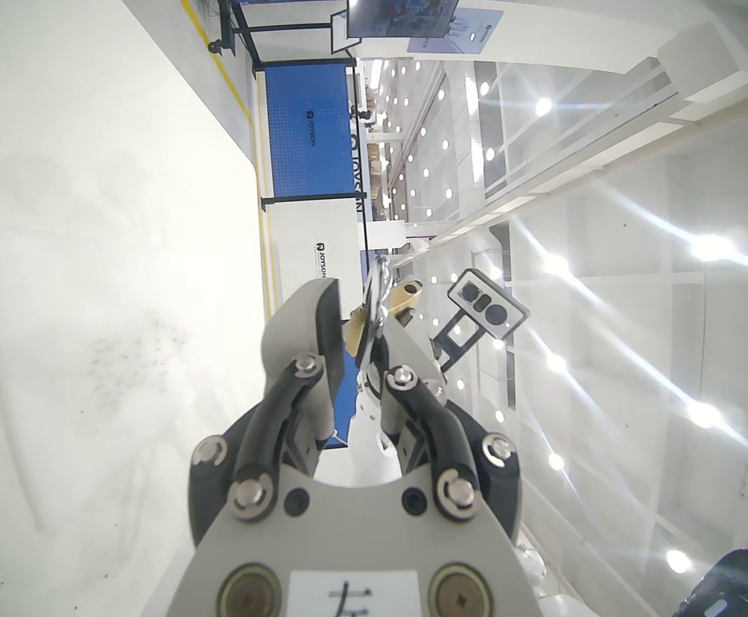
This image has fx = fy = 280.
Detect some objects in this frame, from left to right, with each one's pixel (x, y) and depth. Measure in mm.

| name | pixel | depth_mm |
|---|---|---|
| blue barrier panel | [308, 106] | 2900 |
| white barrier panel | [318, 239] | 3165 |
| blue poster | [470, 30] | 2602 |
| ceiling light | [544, 105] | 5163 |
| ceiling light | [555, 363] | 5915 |
| ceiling light | [555, 264] | 5886 |
| ceiling light | [557, 463] | 5976 |

